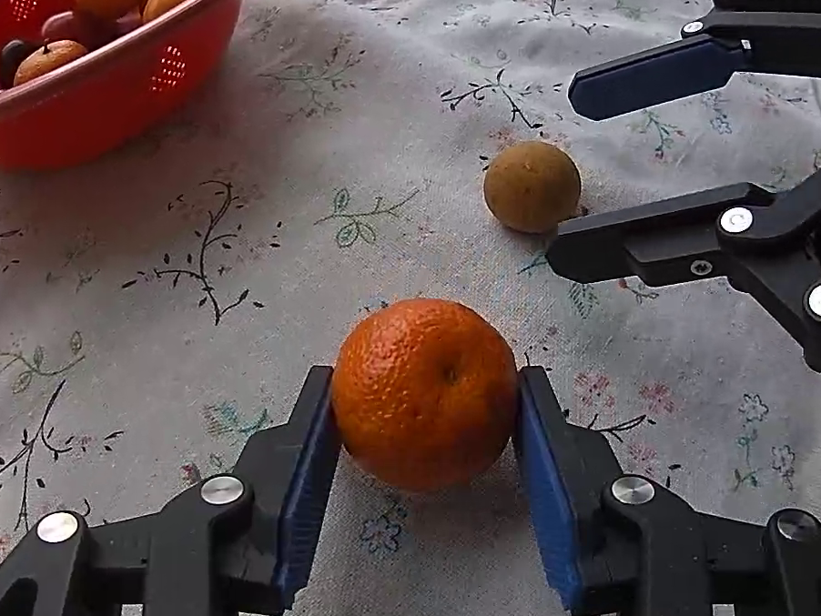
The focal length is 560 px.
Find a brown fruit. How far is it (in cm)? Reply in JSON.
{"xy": [531, 198], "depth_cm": 17.3}
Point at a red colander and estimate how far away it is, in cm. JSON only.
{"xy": [78, 114], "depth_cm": 17.0}
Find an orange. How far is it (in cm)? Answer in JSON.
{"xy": [426, 396], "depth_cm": 10.7}
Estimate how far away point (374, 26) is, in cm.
25.8
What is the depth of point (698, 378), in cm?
15.2
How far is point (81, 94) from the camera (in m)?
0.163
